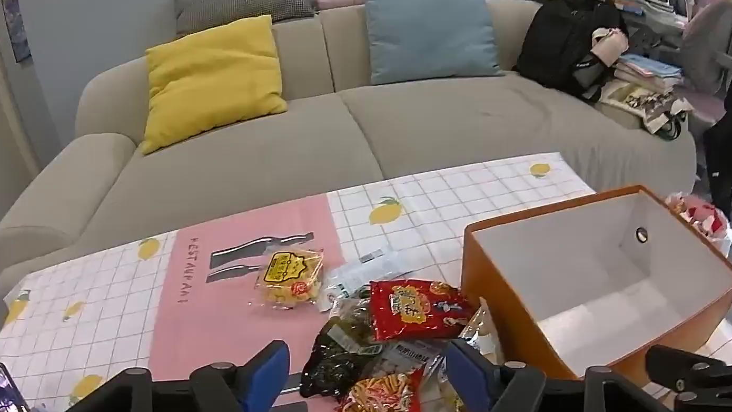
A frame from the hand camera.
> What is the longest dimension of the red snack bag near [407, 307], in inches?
4.5 inches
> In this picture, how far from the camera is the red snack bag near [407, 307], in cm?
41.9 centimeters
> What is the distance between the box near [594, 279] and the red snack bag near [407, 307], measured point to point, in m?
0.275 meters
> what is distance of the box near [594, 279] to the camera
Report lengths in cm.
47.2 centimeters
